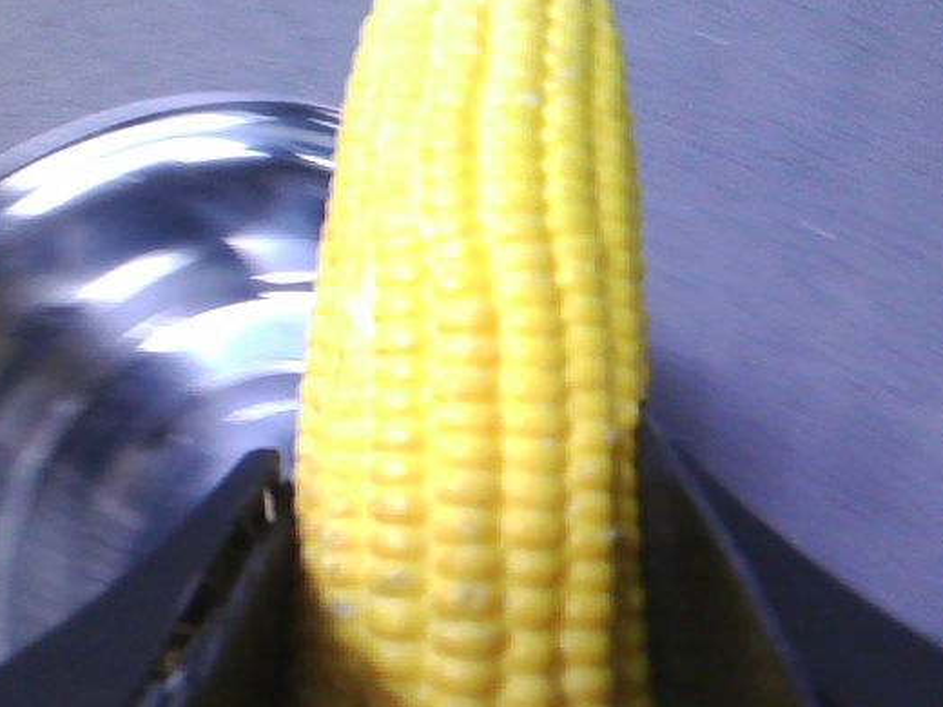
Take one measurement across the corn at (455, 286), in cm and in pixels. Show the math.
True span ≈ 3.7 cm
Edge pixels: (318, 286), (639, 286)
Span in the image = 639 - 318 = 321 px
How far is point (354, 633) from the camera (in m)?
0.086
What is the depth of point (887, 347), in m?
0.349
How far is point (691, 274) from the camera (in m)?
0.386
